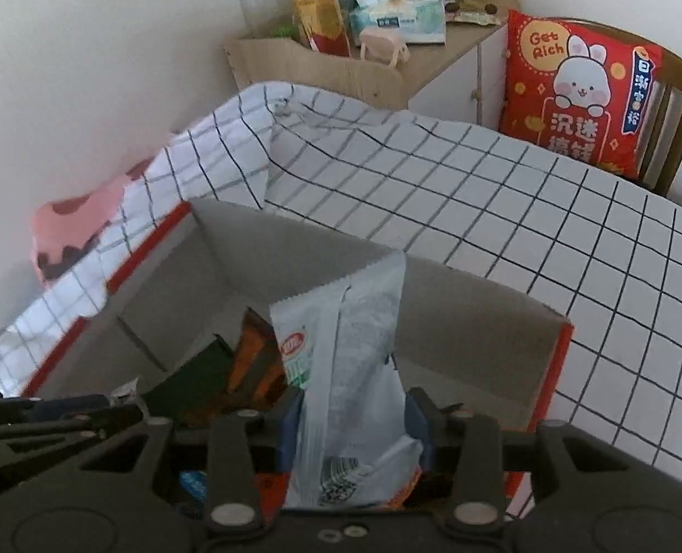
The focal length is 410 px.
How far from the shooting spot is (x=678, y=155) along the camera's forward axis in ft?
2.205

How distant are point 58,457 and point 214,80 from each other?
681 mm

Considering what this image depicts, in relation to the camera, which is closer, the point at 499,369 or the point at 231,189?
the point at 499,369

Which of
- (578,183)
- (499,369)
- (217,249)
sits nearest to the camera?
(499,369)

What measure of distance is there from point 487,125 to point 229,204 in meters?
0.722

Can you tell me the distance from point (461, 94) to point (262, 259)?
1.785 ft

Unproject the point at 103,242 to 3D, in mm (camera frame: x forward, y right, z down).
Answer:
(412, -270, -42)

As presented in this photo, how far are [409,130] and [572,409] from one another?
358mm

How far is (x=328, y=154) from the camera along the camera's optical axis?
47.3 centimetres

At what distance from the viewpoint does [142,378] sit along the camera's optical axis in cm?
29.8

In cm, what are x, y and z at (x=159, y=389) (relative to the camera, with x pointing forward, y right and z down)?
(30.1, -14.8, 8.9)

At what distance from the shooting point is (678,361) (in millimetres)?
241

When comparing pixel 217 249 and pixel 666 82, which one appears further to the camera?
pixel 666 82

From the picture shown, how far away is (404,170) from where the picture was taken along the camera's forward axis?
43.7 cm

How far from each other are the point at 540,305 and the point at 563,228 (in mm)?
208

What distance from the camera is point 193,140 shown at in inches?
19.76

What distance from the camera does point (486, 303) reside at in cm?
20.3

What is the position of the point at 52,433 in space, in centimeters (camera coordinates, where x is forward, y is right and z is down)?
(11.6, -10.7, 5.6)

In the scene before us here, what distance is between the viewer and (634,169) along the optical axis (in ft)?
2.491

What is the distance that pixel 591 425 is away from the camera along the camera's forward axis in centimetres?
23.3

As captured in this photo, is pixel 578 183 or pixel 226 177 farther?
pixel 226 177

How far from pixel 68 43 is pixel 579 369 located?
0.701 metres

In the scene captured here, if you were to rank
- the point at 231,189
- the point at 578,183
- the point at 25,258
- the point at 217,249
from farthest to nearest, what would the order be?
the point at 25,258 → the point at 231,189 → the point at 578,183 → the point at 217,249
